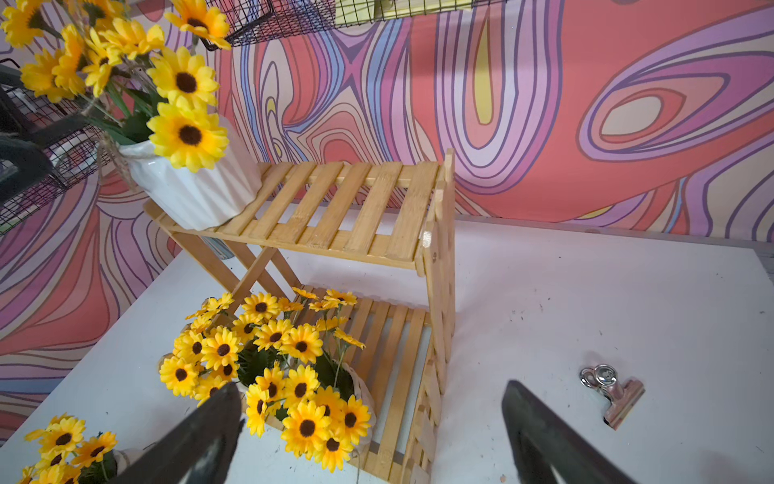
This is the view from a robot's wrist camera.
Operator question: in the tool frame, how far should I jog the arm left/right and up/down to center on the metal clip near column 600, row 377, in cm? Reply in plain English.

The gripper should go 28.0 cm to the right and 20.3 cm down.

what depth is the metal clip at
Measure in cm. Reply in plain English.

It's roughly 33.6 cm from the lens.

